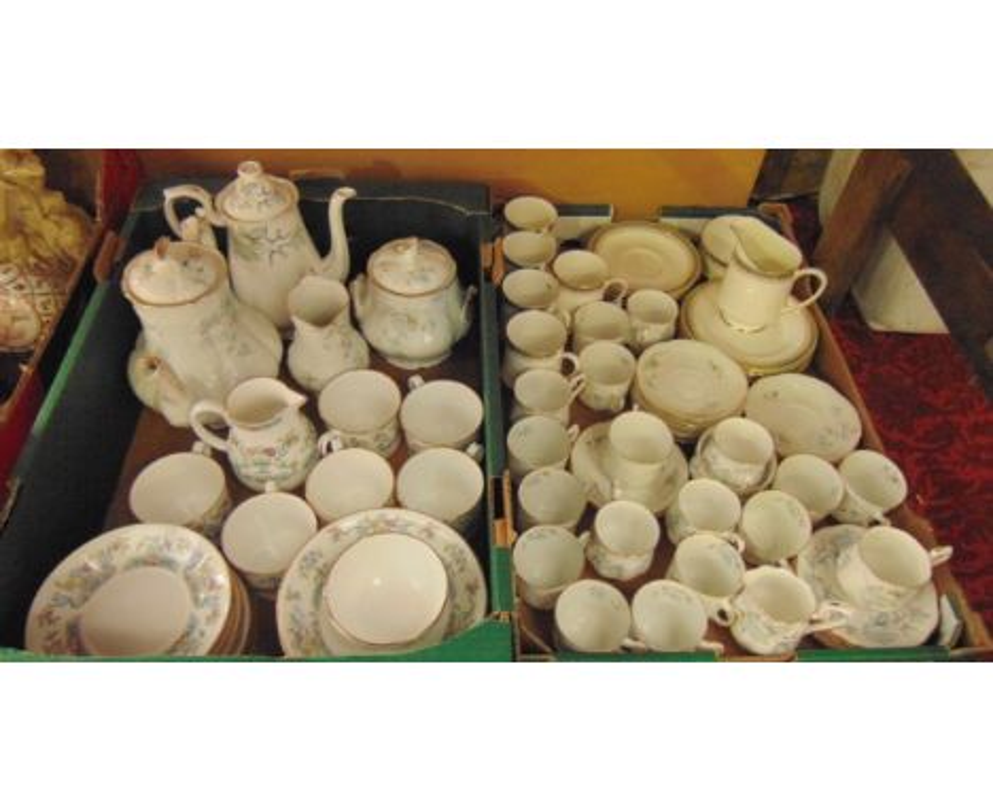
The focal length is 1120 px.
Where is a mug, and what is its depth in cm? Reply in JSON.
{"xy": [779, 612], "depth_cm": 88.9}
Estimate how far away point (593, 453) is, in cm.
100.6
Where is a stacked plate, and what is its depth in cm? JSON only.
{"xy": [141, 599], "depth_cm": 86.2}
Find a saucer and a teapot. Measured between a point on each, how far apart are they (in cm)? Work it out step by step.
Saucer: pixel (344, 538), depth: about 88.9 cm
Teapot: pixel (266, 236), depth: about 96.0 cm
Gap across the image: about 26.1 cm
Depth gap = 96.0 - 88.9 = 7.1 cm
Distance = sqrt(gap across the image^2 + depth gap^2) = sqrt(26.1^2 + 7.1^2) = 27.0 cm
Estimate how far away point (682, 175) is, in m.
1.18
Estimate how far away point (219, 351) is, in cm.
92.7
